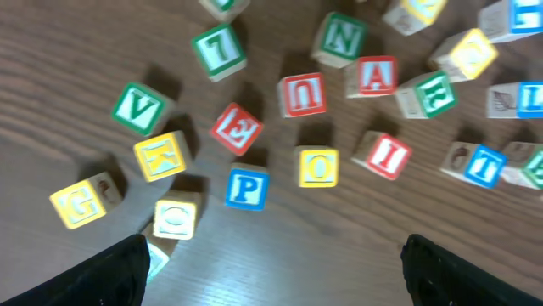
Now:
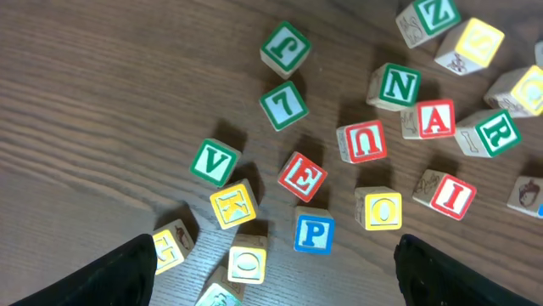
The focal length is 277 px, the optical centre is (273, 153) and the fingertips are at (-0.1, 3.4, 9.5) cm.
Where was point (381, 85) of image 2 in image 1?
[323, 35]
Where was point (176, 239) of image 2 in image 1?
[98, 191]
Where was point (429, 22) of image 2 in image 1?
out of view
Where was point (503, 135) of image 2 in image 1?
[440, 97]
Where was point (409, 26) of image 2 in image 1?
out of view
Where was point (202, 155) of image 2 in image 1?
[125, 99]
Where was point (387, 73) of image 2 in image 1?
[331, 23]
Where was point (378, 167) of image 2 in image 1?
[319, 125]
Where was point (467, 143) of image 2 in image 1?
[407, 104]
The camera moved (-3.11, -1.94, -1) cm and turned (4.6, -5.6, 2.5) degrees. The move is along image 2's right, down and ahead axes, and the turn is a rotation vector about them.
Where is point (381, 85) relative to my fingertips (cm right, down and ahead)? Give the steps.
Same point in image 1: (323, 35)
Lens distortion: small
With the camera's turn undone = (323, 35) rotated by (-4.6, 5.6, -2.5) degrees = (345, 56)
Disparity in x = 345 - 381 = -36 px
Pixels from centre = 345 - 273 = 72 px
Depth = (focal length × move right - pixels from centre × move ahead) / disparity = (277 × (-3.11) - 72 × (-1)) / (-36) = (-861.47 - (-72)) / (-36) = -789.47 / (-36) = 21.9 cm
Right of the camera = (x - centre x) × depth / focal length = (381 - 273) × 21.9 / 277 = 8.5 cm
Down from the camera = (y - centre y) × depth / focal length = (85 - 153) × 21.9 / 277 = -5.4 cm
Offset = (right, down, depth) - fingertips = (8.5, -5.4, 21.9) - (-0.1, 3.4, 9.5) = (8.6, -8.8, 12.4) cm
Between the fingers? no
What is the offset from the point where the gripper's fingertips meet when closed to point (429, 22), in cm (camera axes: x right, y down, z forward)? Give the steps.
Same point in image 1: out of view, so can't triangulate
Estimated depth ≈ 21.4 cm
Right of the camera ≈ 12.2 cm
Down from the camera ≈ -10.2 cm
Offset = (right, down, depth) - fingertips = (12.2, -10.2, 21.4) - (-0.1, 3.4, 9.5) = (12.3, -13.6, 11.9) cm
Between the fingers? no
